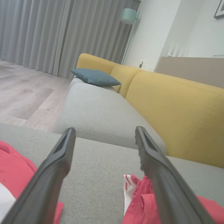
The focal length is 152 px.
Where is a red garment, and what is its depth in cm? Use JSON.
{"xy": [135, 199], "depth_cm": 27.1}
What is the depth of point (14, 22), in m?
3.10
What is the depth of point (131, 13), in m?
2.84
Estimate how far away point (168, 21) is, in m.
1.82
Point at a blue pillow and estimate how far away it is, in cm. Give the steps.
Position in the image: (95, 77)
Opposite edges: (70, 70), (120, 84)
Size in pixels = √((120 - 70)² + (84 - 70)²) = 52 px
Actual size ≈ 64.0 cm
Depth = focal length × actual size / size in pixels = 152 × 64.0 / 52 = 187.1 cm
